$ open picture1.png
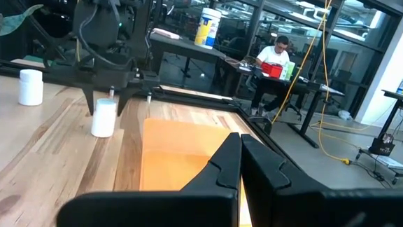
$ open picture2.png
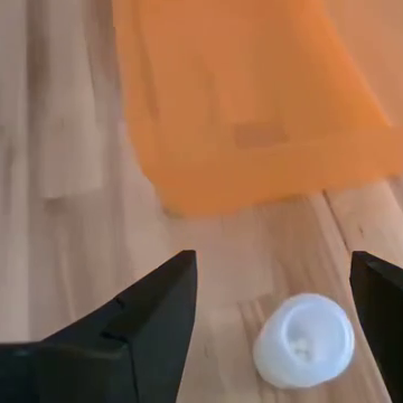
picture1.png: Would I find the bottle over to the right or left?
left
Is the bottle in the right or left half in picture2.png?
right
